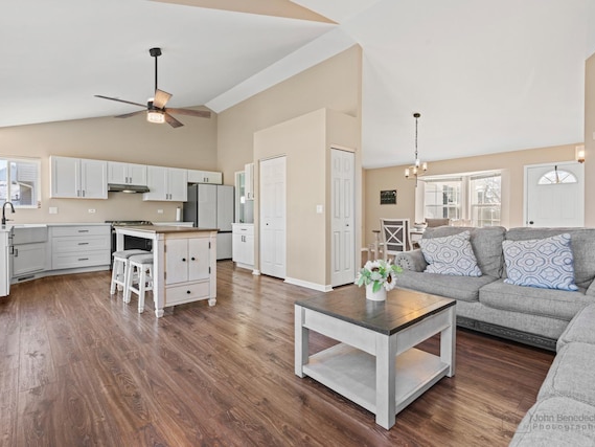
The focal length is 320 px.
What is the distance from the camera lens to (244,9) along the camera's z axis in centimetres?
348

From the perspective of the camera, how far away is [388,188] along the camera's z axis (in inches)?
370

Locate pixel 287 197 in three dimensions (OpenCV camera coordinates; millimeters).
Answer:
(-176, -421, 5110)

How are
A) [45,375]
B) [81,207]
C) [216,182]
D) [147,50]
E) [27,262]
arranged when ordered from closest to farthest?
[45,375] → [147,50] → [27,262] → [81,207] → [216,182]

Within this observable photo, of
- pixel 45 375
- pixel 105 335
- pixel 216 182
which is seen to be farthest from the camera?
pixel 216 182

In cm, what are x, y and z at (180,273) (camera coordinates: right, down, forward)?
(-129, 55, 343)

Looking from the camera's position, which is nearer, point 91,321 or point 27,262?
point 91,321

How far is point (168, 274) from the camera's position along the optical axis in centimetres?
334

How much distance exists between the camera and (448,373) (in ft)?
6.94

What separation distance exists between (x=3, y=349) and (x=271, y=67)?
5.33 m

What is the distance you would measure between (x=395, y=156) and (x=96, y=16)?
23.0 ft

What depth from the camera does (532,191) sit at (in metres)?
6.97

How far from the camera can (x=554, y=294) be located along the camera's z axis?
8.06 feet

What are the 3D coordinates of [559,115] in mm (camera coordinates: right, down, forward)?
(4318, -1779, 5462)

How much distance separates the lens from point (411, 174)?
255 inches

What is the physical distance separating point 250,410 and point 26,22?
3.53m

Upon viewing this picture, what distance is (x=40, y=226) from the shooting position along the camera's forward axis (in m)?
4.93

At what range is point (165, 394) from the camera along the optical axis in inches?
73.8

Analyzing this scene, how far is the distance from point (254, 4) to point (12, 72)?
2.78m

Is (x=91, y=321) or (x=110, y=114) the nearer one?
(x=91, y=321)

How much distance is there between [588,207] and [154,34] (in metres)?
5.30

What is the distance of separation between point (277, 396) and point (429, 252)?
2.21m

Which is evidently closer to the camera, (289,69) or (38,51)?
(38,51)
